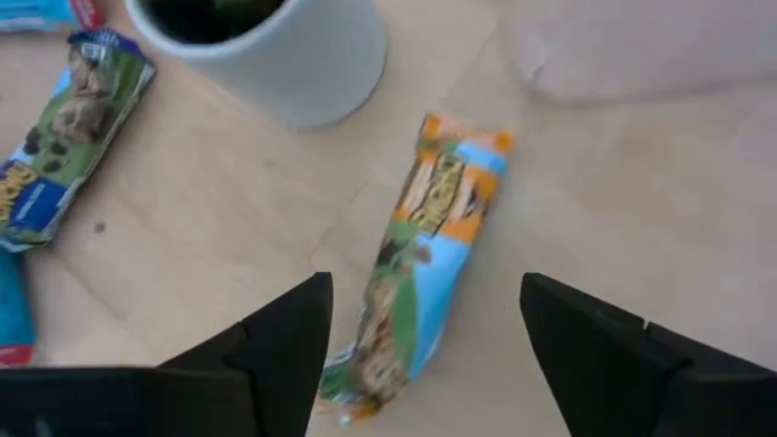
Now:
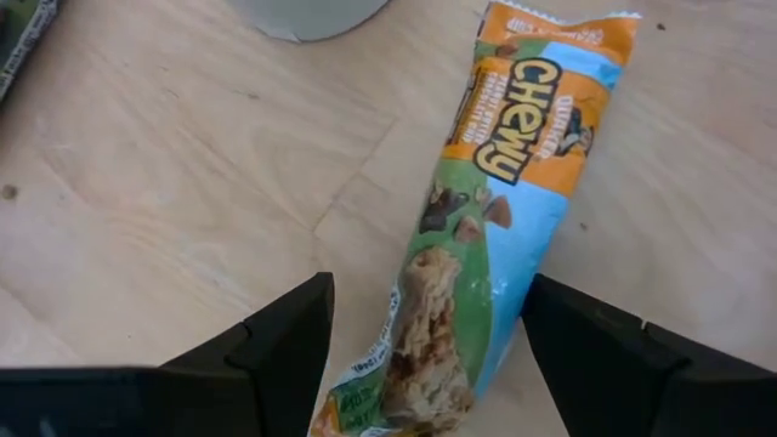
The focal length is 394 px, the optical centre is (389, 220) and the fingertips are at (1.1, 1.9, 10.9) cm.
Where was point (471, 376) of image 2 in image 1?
[406, 363]
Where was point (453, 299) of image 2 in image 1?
[392, 310]
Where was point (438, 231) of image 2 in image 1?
[386, 266]
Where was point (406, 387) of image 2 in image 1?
[361, 368]
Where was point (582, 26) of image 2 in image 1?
[482, 132]
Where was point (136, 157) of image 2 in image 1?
[188, 203]
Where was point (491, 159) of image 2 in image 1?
[419, 221]
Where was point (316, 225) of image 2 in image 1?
[311, 255]
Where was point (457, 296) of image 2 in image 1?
[394, 309]
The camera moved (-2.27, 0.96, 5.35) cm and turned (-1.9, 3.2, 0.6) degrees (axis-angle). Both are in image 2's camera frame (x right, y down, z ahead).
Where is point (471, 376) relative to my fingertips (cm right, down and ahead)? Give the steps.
Match in image 1: (406, 363)
Lens distortion: small
Corrected for the turn = (406, 363) rotated by (1.9, -3.2, -0.6) degrees = (385, 348)
Disparity in x = 385 - 471 = -86 px
Pixels from centre = 385 - 389 = -4 px
Depth = (focal length * move right - pixels from centre * move ahead) / disparity = (394 * (-2.27) - (-4) * 5.35) / (-86) = (-894.38 - (-21.4)) / (-86) = -872.98 / (-86) = 10.2 cm
Right of the camera = (x - centre x) * depth / focal length = (471 - 389) * 10.2 / 394 = 2.1 cm
Down from the camera = (y - centre y) * depth / focal length = (376 - 220) * 10.2 / 394 = 4.0 cm
From the fingertips = (right, down, depth) - fingertips = (2.1, 4.0, 10.2) - (1.1, 1.9, 10.9) = (1.0, 2.1, -0.7) cm
Would closing now pinch that exact spot? no
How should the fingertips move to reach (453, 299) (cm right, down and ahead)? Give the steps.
Match in image 1: (392, 310)
Lens distortion: small
Corrected for the turn = (392, 310) rotated by (1.9, -3.2, -0.6) degrees = (371, 297)
Disparity in x = 371 - 453 = -82 px
Pixels from centre = 371 - 389 = -18 px
Depth = (focal length * move right - pixels from centre * move ahead) / disparity = (394 * (-2.27) - (-18) * 5.35) / (-82) = (-894.38 - (-96.3)) / (-82) = -798.08 / (-82) = 9.7 cm
Right of the camera = (x - centre x) * depth / focal length = (453 - 389) * 9.7 / 394 = 1.6 cm
Down from the camera = (y - centre y) * depth / focal length = (299 - 220) * 9.7 / 394 = 1.9 cm
From the fingertips = (right, down, depth) - fingertips = (1.6, 1.9, 9.7) - (1.1, 1.9, 10.9) = (0.5, 0.0, -1.2) cm
Would closing now pinch that exact spot? yes
